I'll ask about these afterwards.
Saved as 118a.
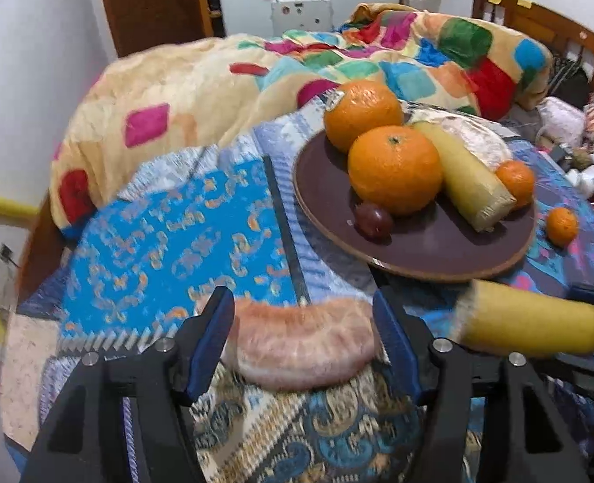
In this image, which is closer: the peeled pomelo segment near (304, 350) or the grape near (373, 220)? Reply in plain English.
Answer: That's the peeled pomelo segment.
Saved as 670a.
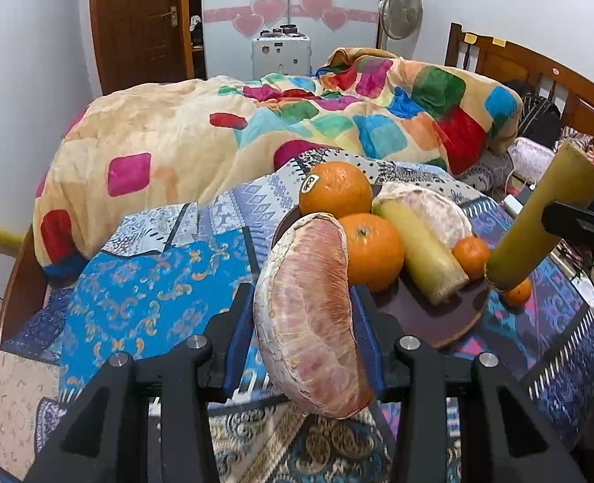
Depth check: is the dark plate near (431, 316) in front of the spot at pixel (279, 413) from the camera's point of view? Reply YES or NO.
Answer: NO
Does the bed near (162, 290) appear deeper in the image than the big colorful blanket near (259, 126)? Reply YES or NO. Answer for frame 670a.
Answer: NO
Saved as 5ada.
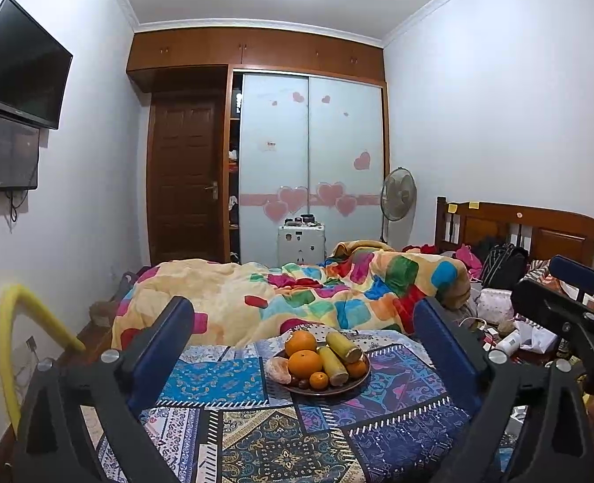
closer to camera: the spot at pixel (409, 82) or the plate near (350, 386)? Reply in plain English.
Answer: The plate near (350, 386), by the look of it.
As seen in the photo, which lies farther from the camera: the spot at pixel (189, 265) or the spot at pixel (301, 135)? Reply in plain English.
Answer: the spot at pixel (301, 135)
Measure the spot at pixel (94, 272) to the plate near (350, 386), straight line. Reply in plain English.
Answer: About 1.937 m apart.
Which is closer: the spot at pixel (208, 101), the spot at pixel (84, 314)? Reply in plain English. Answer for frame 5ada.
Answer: The spot at pixel (84, 314), by the look of it.
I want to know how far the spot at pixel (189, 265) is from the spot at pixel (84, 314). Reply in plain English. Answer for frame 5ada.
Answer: It's about 1.060 m.
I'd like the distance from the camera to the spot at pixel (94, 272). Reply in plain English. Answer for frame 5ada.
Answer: The depth is 1.565 m.
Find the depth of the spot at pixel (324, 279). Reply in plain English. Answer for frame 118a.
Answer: Close to 0.159 m.
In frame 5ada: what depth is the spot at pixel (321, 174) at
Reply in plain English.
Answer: Somewhere near 2.376 m.
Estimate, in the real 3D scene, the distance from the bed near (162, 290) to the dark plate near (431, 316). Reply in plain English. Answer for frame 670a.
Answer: 0.221 m or so.
